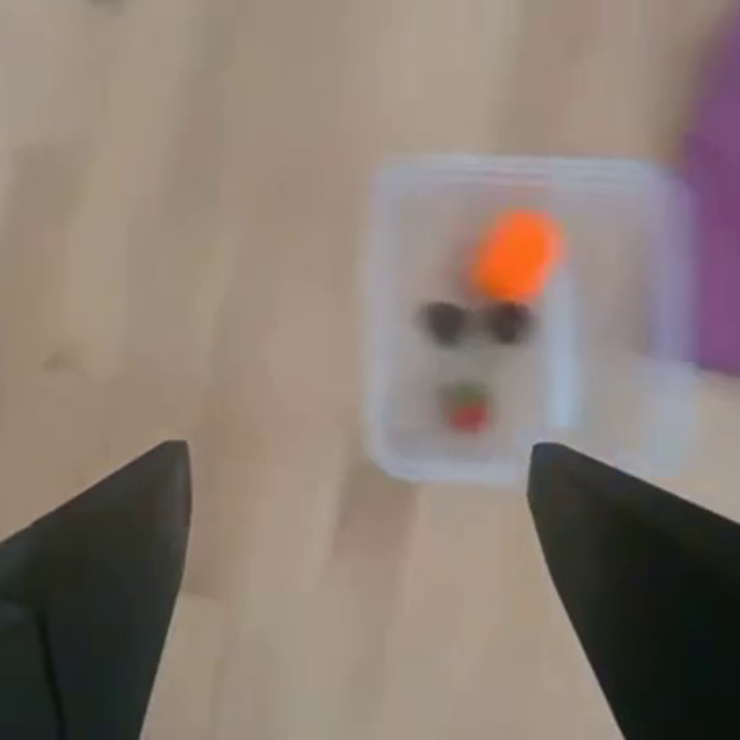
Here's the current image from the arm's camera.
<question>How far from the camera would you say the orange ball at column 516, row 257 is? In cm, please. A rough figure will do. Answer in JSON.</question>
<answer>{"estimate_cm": 37}</answer>
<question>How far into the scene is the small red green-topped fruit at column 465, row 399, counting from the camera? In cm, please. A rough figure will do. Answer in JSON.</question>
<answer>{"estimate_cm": 40}</answer>
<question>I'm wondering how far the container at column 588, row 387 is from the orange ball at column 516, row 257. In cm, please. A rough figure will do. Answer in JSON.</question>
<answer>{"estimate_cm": 10}</answer>
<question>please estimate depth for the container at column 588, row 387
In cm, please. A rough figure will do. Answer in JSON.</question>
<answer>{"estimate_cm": 41}</answer>
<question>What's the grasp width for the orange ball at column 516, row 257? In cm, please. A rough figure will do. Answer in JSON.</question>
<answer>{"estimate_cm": 4}</answer>
